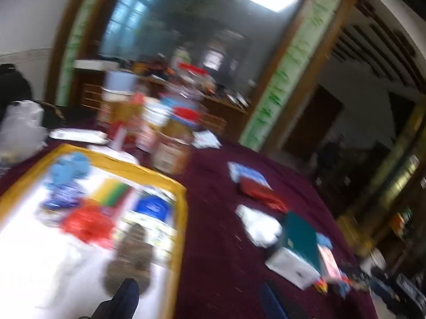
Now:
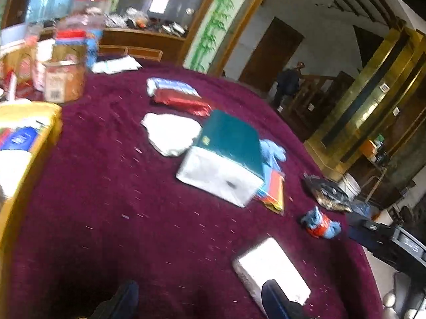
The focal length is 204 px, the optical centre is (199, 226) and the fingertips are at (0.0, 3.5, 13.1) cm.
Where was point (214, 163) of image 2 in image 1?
[294, 260]
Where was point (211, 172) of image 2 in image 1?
[290, 265]
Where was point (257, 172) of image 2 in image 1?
[316, 266]
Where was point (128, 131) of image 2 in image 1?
[228, 218]
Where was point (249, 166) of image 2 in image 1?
[313, 263]
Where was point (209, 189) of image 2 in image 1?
[285, 276]
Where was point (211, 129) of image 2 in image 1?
[291, 233]
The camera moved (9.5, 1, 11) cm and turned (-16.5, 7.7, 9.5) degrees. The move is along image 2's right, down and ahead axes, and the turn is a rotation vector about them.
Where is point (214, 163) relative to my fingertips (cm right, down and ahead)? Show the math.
In image 1: (294, 260)
Lens distortion: too large to triangulate
Depth by eye ≈ 21.0 cm
Right of the camera ≈ 1.6 cm
Down from the camera ≈ -6.8 cm
From the fingertips = (right, down, depth) − fingertips = (1.6, -6.8, 21.0) − (0.0, 3.5, 13.1) = (1.6, -10.3, 7.9) cm
Would closing now pinch that exact spot? no
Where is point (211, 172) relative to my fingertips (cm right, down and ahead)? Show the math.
In image 1: (290, 265)
Lens distortion: too large to triangulate
Depth by eye ≈ 22.0 cm
Right of the camera ≈ 1.3 cm
Down from the camera ≈ -6.1 cm
From the fingertips = (right, down, depth) − fingertips = (1.3, -6.1, 22.0) − (0.0, 3.5, 13.1) = (1.3, -9.6, 8.9) cm
Would closing now pinch that exact spot? no
